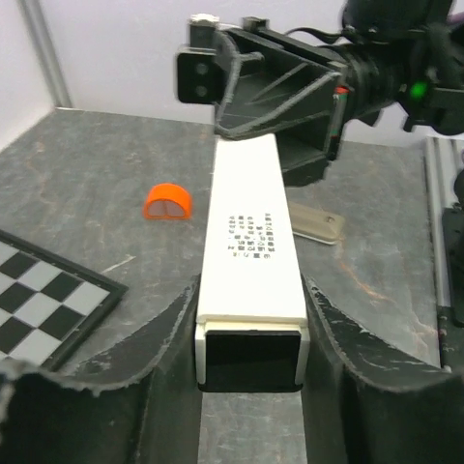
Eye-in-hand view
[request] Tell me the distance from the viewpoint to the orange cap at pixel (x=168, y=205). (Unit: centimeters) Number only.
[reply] 57.8
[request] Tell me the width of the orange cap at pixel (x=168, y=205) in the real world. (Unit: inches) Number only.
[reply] 2.4
